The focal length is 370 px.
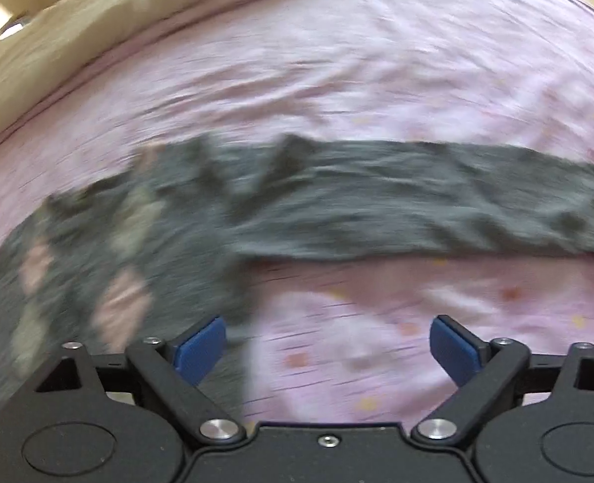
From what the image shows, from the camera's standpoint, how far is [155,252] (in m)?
0.328

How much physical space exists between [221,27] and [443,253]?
54.1 cm

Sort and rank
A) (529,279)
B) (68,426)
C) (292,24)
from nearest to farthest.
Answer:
(68,426) → (529,279) → (292,24)

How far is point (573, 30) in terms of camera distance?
0.344 meters

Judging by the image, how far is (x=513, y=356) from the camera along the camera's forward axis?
77 mm

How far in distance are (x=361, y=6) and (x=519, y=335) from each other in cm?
49.2

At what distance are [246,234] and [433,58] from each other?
0.288 meters

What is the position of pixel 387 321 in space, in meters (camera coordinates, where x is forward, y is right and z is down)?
(0.248, 0.062, 0.056)

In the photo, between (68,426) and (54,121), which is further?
(54,121)

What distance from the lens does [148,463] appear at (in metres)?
0.047

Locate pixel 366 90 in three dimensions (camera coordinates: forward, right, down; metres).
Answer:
(0.364, 0.072, -0.160)

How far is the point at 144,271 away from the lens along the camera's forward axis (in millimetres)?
322

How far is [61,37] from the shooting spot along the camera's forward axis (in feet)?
2.018

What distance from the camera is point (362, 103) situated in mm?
356

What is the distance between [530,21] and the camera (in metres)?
0.368

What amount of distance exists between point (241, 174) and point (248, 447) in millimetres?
308

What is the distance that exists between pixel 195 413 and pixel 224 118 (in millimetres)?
394

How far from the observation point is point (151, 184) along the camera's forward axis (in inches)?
14.90

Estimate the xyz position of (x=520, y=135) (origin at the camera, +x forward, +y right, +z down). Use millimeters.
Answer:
(284, 203, -97)

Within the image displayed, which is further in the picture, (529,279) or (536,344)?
(529,279)

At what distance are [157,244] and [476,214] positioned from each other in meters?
0.279

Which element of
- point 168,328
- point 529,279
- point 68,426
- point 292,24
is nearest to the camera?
point 68,426

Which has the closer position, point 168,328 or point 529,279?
point 529,279
